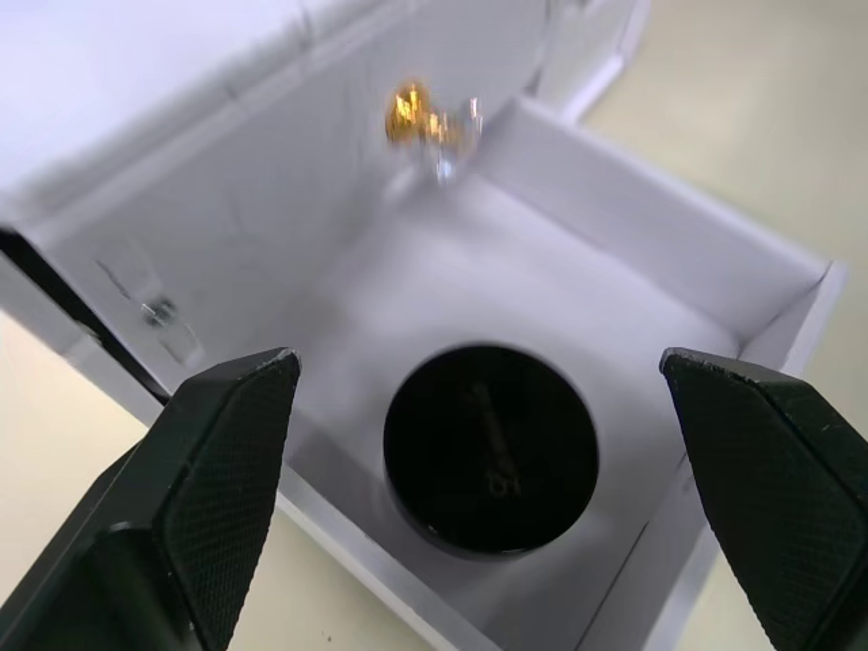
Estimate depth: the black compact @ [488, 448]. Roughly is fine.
About 12 centimetres from the camera.
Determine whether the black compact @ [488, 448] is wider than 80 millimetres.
no
